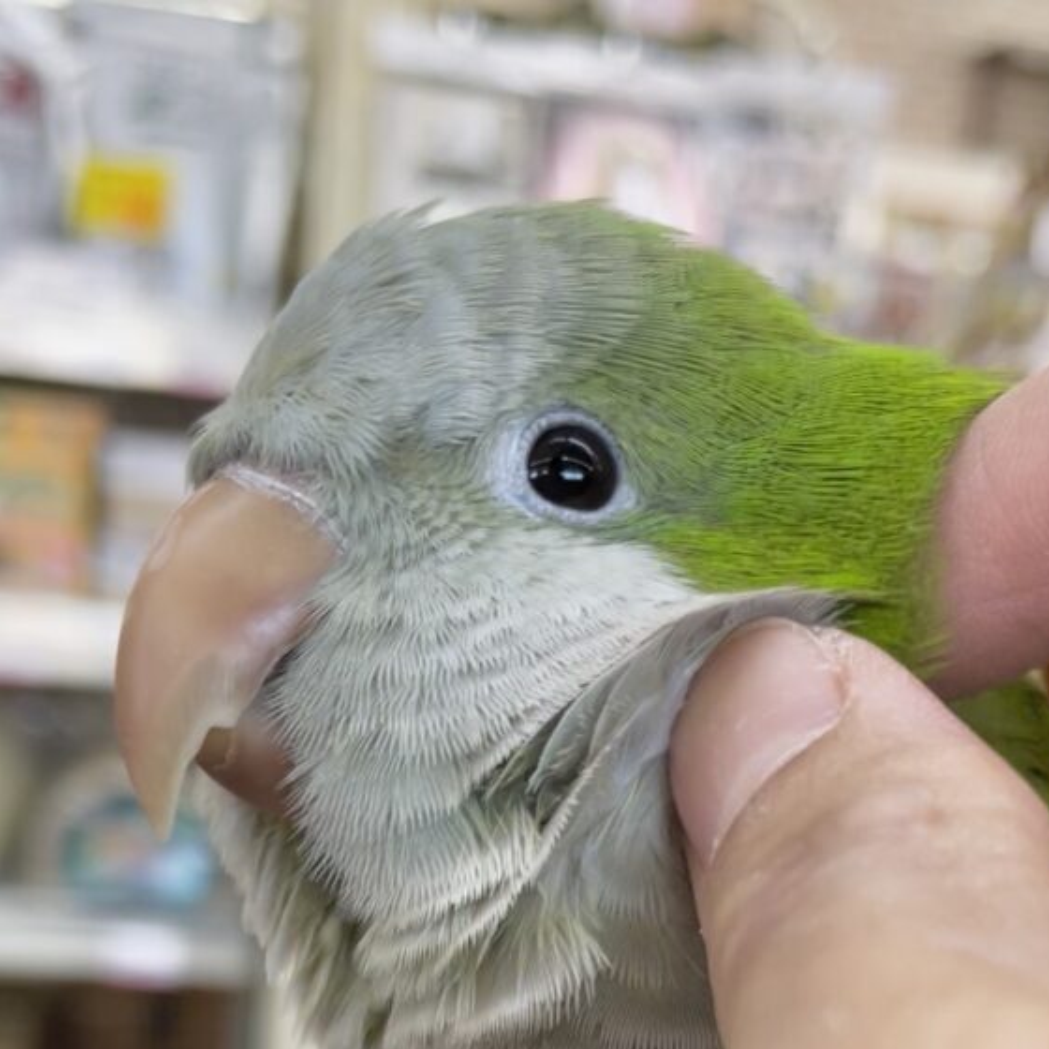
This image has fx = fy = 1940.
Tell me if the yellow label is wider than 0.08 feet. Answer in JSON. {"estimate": true}
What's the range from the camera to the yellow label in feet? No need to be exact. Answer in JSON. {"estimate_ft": 4}
